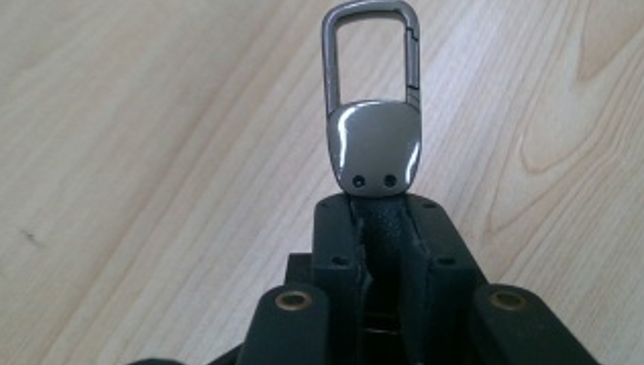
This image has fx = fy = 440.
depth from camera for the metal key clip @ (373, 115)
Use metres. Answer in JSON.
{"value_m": 0.091}
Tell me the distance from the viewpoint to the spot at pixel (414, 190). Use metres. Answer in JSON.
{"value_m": 0.175}
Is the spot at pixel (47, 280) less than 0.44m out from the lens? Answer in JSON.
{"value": true}
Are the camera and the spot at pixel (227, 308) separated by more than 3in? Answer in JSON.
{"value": true}
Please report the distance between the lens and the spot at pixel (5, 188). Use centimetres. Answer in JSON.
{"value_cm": 21.7}
